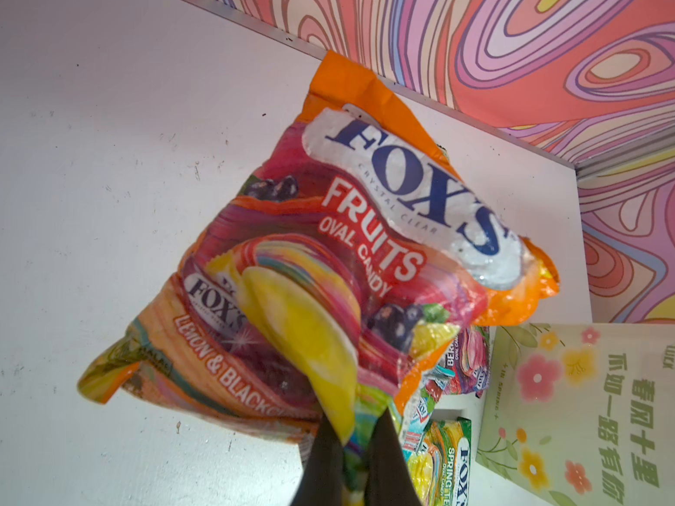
Input: The spot at [345, 365] from the spot at [400, 306], distance (mm)? Number only.
Output: 21
Input: Say the depth of the spot at [492, 396]. In mm, please. Number only.
Output: 456
Input: Give the depth of the spot at [400, 306] relative to the camera. In mm, please. Number only.
Output: 79
Input: Does the camera see the spot at [580, 381] from a shorter distance than the spot at [289, 161]?
Output: No
Input: Which one is closer to the lens, the spot at [283, 160] or the spot at [345, 365], in this image?
Output: spot at [345, 365]
Input: Find the real distance, not the image one, between the spot at [492, 396] and the spot at [283, 160]. In mm, please. Number only.
Output: 506
Input: Estimate the distance between the camera and the spot at [470, 477]. In mm, please. Number only.
Output: 410
